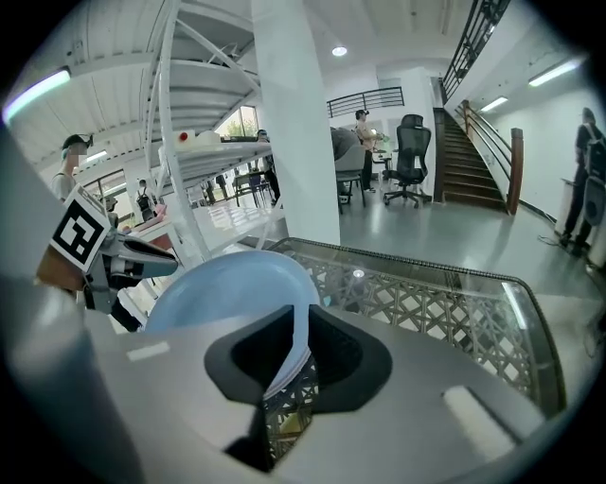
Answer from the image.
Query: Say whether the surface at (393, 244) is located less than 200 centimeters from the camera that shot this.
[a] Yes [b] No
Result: a
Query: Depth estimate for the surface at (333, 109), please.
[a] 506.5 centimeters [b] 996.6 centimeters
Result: a
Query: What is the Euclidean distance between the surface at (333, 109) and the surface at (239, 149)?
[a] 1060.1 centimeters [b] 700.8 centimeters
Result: b
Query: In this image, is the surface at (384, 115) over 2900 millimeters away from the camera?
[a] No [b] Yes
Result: b
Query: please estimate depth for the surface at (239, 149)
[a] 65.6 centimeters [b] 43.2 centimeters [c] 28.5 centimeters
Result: a
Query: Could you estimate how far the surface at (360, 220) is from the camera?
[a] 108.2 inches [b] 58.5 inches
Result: b
